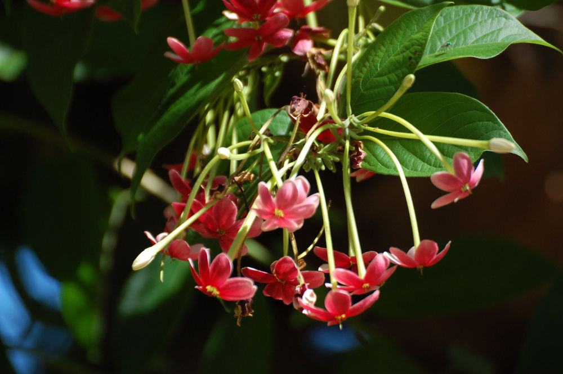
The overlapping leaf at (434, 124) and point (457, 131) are 10 millimetres apart.
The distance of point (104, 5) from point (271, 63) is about 109 millimetres.
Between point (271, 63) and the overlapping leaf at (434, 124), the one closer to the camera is the overlapping leaf at (434, 124).
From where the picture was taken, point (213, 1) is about 394 millimetres away.
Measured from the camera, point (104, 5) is 426 millimetres away.
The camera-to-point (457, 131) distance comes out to 316 millimetres.
